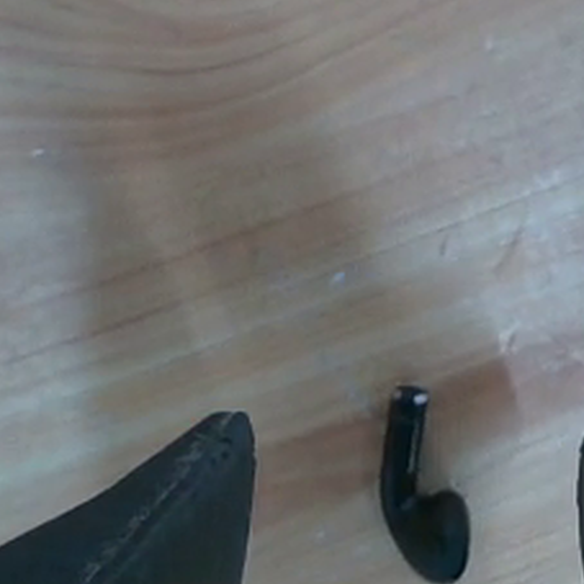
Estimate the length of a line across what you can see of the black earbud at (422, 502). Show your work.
Physical size ~ 3.2 cm
Endpoints: (389, 404), (449, 582)
Size in the image = sqrt((449 - 389)**2 + (582 - 404)**2) = 188 px
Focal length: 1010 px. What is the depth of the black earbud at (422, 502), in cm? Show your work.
Depth = focal length * physical size / size in the image = 1010 * 3.2 / 188 = 17.2 cm
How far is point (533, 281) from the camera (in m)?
0.168
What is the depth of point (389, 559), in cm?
17.5
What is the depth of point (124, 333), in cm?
15.9
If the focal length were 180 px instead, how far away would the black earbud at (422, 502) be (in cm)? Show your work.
Depth = focal length * physical size / size in the image = 180 * 3.2 / 188 = 3.1 cm
